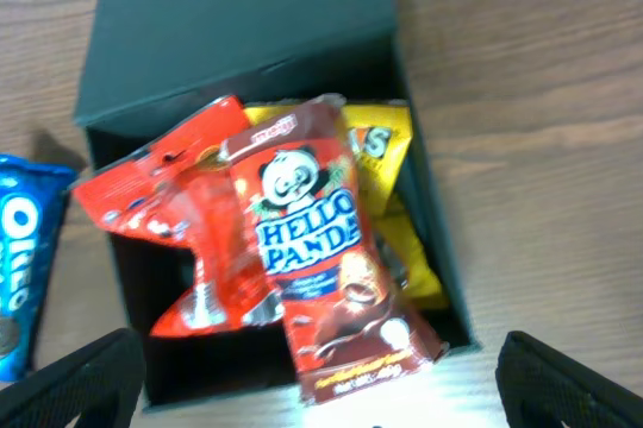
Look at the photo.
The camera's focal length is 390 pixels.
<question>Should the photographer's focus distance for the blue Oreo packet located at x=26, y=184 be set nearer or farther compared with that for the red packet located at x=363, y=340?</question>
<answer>Farther</answer>
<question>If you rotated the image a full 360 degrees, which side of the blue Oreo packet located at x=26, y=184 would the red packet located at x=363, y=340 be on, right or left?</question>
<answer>Right</answer>
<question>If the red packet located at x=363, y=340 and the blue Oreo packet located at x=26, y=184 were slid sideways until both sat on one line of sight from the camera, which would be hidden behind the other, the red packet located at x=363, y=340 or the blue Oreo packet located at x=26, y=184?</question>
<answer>The blue Oreo packet</answer>
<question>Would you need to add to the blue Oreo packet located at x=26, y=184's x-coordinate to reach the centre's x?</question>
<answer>Yes</answer>
